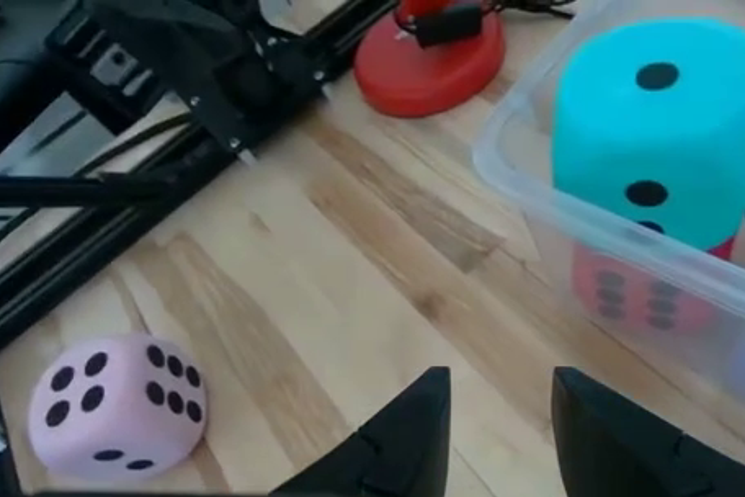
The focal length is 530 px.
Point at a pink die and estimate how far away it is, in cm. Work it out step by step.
Pixel: (118, 409)
Edge pixels: (117, 337), (117, 479)
Size in the image = 479 - 337 = 142 px
Physical size ~ 9.6 cm
Distance from the camera = focal length * physical size / size in the image = 530 * 9.6 / 142 = 35.8 cm
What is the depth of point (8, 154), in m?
0.670
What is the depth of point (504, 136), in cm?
24.8
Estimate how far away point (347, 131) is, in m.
0.511
